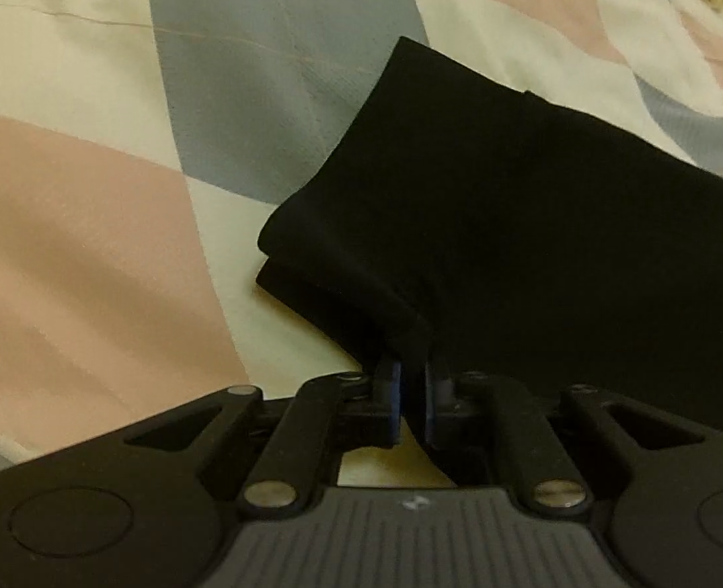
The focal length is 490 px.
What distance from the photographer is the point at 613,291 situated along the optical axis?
0.17 meters

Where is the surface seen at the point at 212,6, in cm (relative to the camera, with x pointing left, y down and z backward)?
(7.0, -12.3, -18.5)

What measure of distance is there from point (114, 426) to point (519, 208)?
6.60 inches

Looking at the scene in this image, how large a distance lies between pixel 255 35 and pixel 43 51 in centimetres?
10.4

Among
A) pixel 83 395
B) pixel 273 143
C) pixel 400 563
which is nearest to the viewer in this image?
pixel 400 563

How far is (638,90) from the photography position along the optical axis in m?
0.21

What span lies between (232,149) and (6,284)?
0.11 metres

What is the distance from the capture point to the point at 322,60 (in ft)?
0.61

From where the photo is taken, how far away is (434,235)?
170mm

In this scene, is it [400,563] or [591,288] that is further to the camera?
[591,288]

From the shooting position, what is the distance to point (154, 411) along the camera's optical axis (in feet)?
0.52

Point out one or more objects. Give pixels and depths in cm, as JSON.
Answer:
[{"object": "quilt", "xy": [95, 143], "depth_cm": 17.1}]

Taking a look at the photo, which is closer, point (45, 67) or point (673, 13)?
point (45, 67)

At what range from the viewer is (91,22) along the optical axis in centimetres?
17.8

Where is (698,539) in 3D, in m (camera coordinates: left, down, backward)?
(-0.041, 0.033, -0.047)

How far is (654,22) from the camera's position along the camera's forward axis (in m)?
0.24

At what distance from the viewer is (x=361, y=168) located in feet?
0.56

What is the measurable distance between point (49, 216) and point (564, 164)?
0.660 ft
